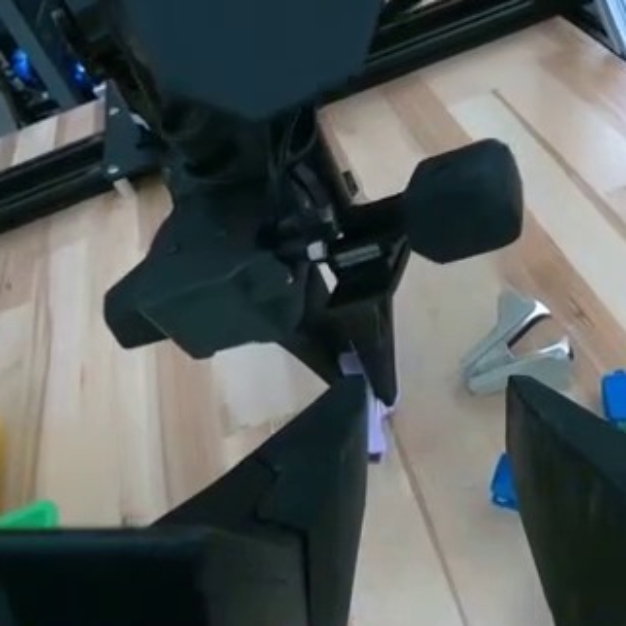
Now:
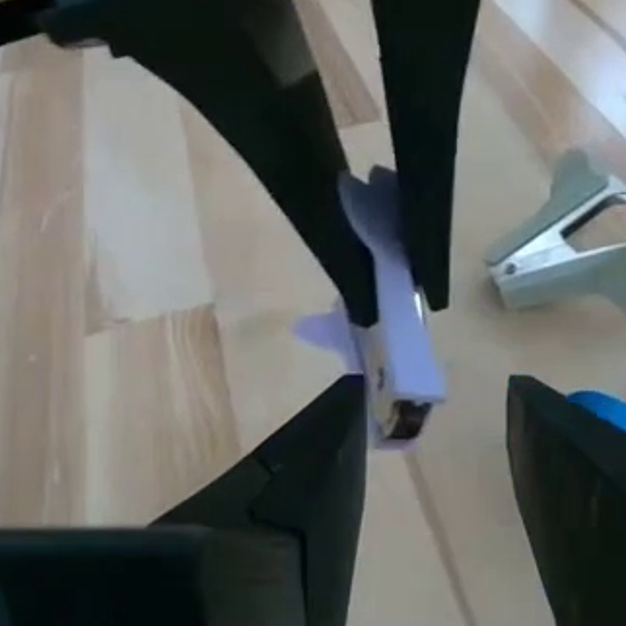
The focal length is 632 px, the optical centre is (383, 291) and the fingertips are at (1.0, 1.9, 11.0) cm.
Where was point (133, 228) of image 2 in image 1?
[242, 364]
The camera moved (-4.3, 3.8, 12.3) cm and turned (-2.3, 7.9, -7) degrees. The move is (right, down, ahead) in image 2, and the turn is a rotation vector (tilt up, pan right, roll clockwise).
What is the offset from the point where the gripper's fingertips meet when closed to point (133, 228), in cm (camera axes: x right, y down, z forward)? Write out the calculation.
In image 1: (242, 364)
Lens distortion: small
Corrected for the turn = (242, 364) rotated by (2.3, -7.9, 7) degrees = (141, 317)
Parallax in y = 317 - 228 = 89 px
Pixels from centre = 317 - 291 = 26 px
Depth = (focal length · move down - pixels from centre · move ahead) / parallax = (632 · 3.8 - 26 · 12.3) / 89 = (2401.6 - 319.8) / 89 = 2081.8 / 89 = 23.4 cm
Right of the camera = (x - centre x) · depth / focal length = (133 - 383) · 23.4 / 632 = -9.3 cm
Down from the camera = (y - centre y) · depth / focal length = (228 - 291) · 23.4 / 632 = -2.3 cm
Offset = (right, down, depth) - fingertips = (-9.3, -2.3, 23.4) - (1.0, 1.9, 11.0) = (-10.3, -4.2, 12.4) cm
Between the fingers? no
